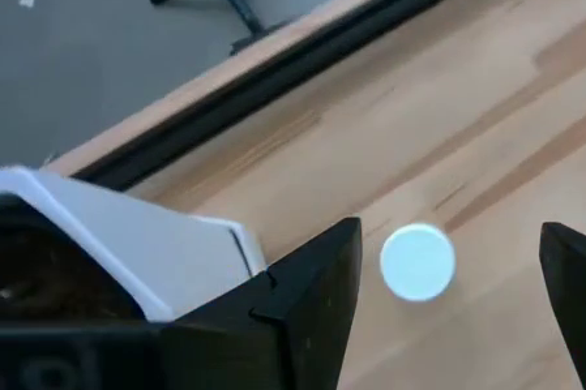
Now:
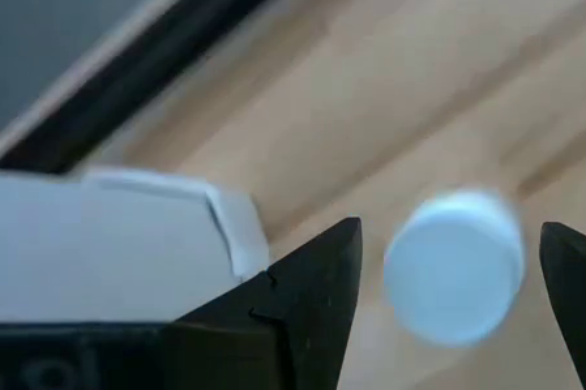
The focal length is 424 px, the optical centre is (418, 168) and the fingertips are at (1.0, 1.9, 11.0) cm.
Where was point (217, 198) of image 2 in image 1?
[239, 228]
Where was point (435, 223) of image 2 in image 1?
[403, 240]
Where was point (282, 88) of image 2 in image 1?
[284, 156]
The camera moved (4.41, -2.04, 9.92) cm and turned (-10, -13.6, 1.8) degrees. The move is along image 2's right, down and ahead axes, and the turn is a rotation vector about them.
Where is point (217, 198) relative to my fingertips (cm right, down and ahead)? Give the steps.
Same point in image 1: (239, 228)
Lens distortion: small
Corrected for the turn = (239, 228) rotated by (10, 13.6, -1.8) degrees = (351, 155)
Disparity in x = 351 - 217 = 134 px
Pixels from centre = 351 - 418 = -67 px
Depth = (focal length · move right - pixels from centre · move ahead) / disparity = (424 · 4.41 - (-67) · 9.92) / 134 = (1869.84 - (-664.64)) / 134 = 2534.48 / 134 = 18.9 cm
Right of the camera = (x - centre x) · depth / focal length = (217 - 418) · 18.9 / 424 = -9.0 cm
Down from the camera = (y - centre y) · depth / focal length = (198 - 168) · 18.9 / 424 = 1.3 cm
From the fingertips = (right, down, depth) - fingertips = (-9.0, 1.3, 18.9) - (1.0, 1.9, 11.0) = (-10.0, -0.6, 7.9) cm
If I closed now, would that point be between the fingertips? no
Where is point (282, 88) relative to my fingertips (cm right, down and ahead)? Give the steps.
Same point in image 1: (284, 156)
Lens distortion: small
Corrected for the turn = (284, 156) rotated by (10, 13.6, -1.8) degrees = (386, 85)
Disparity in x = 386 - 282 = 104 px
Pixels from centre = 386 - 418 = -32 px
Depth = (focal length · move right - pixels from centre · move ahead) / disparity = (424 · 4.41 - (-32) · 9.92) / 104 = (1869.84 - (-317.44)) / 104 = 2187.28 / 104 = 21.0 cm
Right of the camera = (x - centre x) · depth / focal length = (282 - 418) · 21.0 / 424 = -6.7 cm
Down from the camera = (y - centre y) · depth / focal length = (88 - 168) · 21.0 / 424 = -4.0 cm
From the fingertips = (right, down, depth) - fingertips = (-6.7, -4.0, 21.0) - (1.0, 1.9, 11.0) = (-7.7, -5.9, 10.0) cm
If I closed now, would that point be between the fingertips? no
